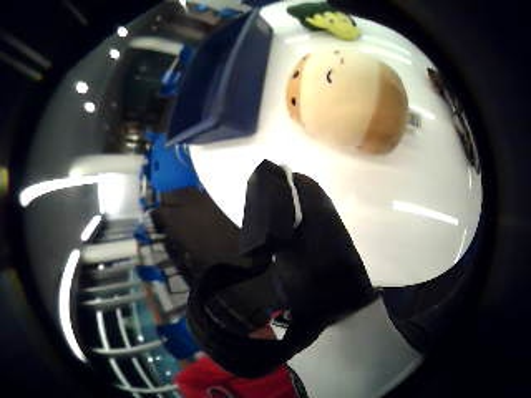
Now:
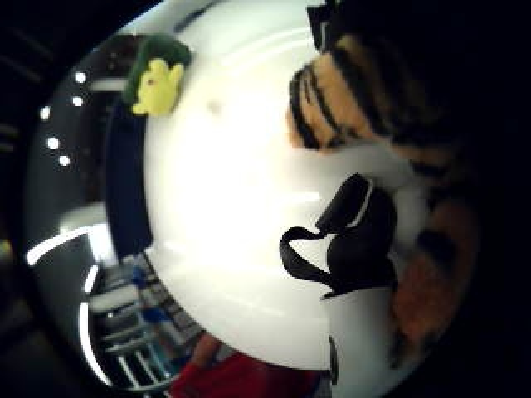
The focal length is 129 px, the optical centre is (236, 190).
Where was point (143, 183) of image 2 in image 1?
[263, 75]
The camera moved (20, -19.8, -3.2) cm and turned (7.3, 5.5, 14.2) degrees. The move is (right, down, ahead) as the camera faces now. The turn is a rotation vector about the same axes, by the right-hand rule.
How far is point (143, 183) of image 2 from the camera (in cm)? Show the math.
In image 1: (263, 75)
Lens distortion: too large to triangulate
Depth by eye ≈ 26.6 cm
